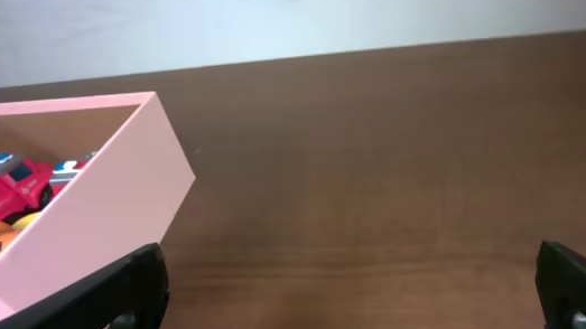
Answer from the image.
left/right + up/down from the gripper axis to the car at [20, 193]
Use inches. Left by 11.3 inches; down by 4.4 inches.
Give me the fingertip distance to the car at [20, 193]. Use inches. About 14.4 inches.
